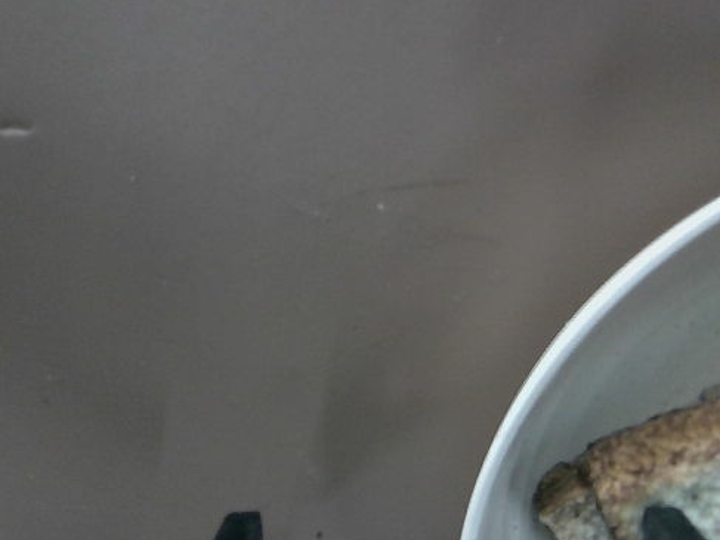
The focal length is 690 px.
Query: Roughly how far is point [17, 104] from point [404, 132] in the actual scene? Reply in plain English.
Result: Roughly 7.8 centimeters in a straight line.
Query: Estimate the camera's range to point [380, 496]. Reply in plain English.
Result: Depth: 16.8 centimeters.
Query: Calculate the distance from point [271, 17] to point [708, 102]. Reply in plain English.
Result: The distance is about 9.2 centimeters.
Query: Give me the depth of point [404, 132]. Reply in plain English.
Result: Approximately 14.3 centimeters.
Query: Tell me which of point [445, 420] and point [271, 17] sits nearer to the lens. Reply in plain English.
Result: The closer one is point [271, 17].
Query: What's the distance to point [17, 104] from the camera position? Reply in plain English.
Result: Around 14.1 centimeters.
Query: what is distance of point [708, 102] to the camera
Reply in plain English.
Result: The depth is 14.2 centimeters.
